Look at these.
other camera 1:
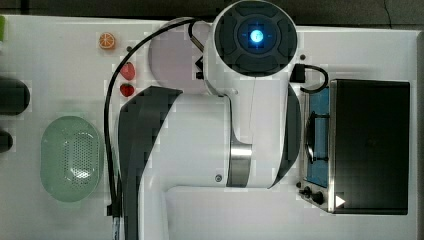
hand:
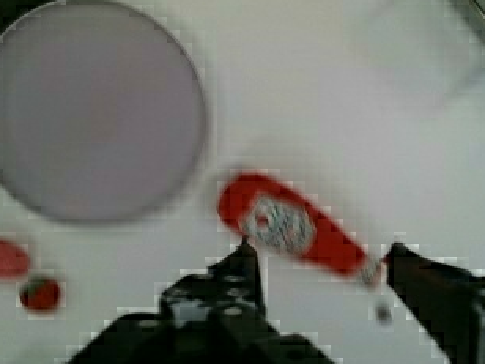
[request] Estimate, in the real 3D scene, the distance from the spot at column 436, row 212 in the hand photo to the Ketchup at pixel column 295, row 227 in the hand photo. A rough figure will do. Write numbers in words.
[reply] one hundred sixty-one millimetres
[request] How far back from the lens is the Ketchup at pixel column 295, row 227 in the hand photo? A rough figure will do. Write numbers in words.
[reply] five hundred twenty-seven millimetres
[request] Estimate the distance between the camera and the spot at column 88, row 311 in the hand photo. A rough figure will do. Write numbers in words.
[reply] five hundred thirty-four millimetres
